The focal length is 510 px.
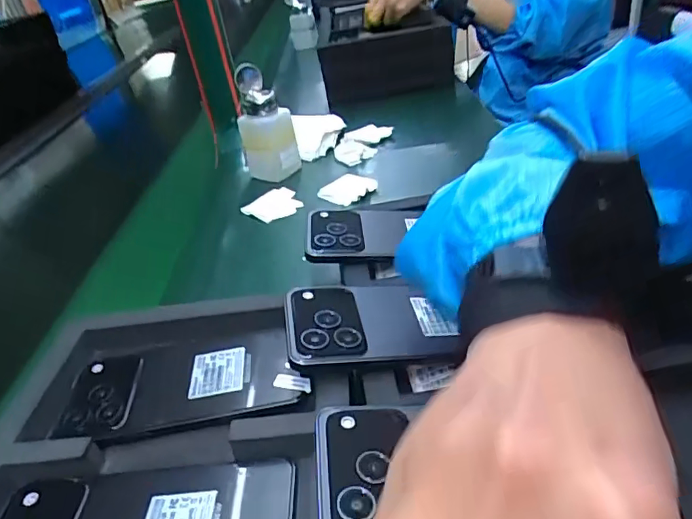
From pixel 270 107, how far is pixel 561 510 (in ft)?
1.809

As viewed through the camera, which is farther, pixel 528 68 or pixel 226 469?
pixel 528 68

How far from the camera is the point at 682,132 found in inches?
10.14

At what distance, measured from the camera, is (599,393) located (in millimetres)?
141

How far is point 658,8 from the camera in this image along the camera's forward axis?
6.319 feet

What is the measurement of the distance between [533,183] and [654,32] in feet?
7.217

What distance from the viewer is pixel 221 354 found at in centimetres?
36.2

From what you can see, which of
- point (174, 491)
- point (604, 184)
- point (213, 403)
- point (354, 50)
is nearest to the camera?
point (604, 184)

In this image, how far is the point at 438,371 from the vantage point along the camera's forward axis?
32.7cm

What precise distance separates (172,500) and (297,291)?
144mm

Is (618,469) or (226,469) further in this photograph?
(226,469)

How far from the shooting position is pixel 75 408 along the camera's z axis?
333 mm

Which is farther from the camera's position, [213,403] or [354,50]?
[354,50]

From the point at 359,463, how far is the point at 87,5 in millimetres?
2520

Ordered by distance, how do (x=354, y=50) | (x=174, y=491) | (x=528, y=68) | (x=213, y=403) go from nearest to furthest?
(x=174, y=491) < (x=213, y=403) < (x=354, y=50) < (x=528, y=68)

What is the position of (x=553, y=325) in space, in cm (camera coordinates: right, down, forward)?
(7.0, 2.2, 17.3)

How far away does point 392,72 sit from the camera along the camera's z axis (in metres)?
0.800

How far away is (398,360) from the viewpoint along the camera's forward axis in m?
0.311

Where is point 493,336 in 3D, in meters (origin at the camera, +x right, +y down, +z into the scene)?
(0.052, 0.027, 0.181)

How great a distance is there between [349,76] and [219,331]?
0.523 m

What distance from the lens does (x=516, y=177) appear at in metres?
0.246

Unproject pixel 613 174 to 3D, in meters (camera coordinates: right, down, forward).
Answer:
(0.084, -0.027, 0.162)

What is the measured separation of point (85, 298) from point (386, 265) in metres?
0.739
